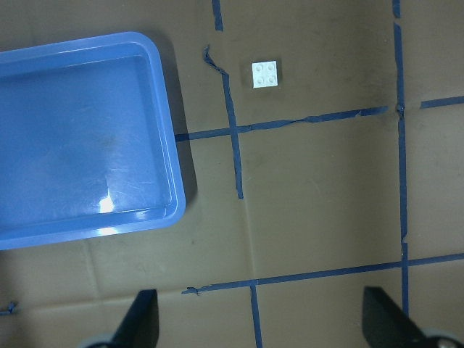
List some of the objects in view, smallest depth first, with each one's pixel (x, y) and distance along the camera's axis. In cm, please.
- white lego brick: [264, 73], 44.3 cm
- blue plastic tray: [88, 148], 48.3 cm

